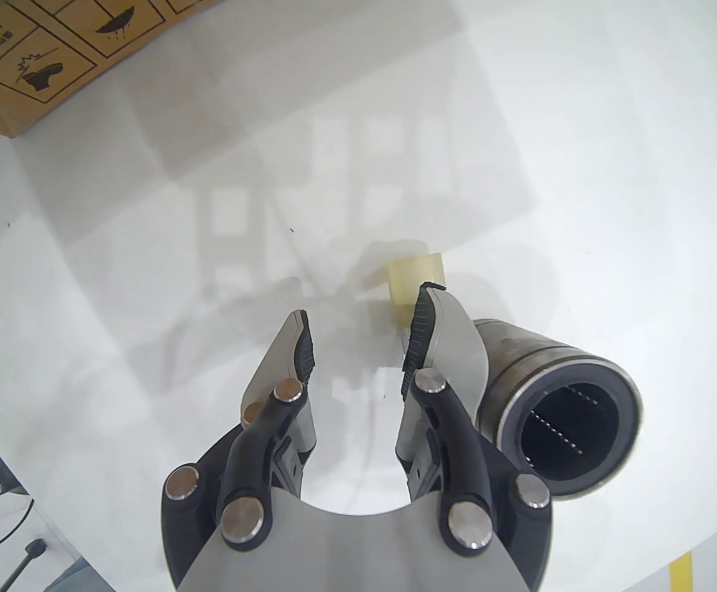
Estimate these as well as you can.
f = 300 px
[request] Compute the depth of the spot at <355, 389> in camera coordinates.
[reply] Roughly 16.5 cm from the viewpoint.
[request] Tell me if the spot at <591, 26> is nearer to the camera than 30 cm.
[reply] Yes.
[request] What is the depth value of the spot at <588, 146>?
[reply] 14.9 cm from the camera.
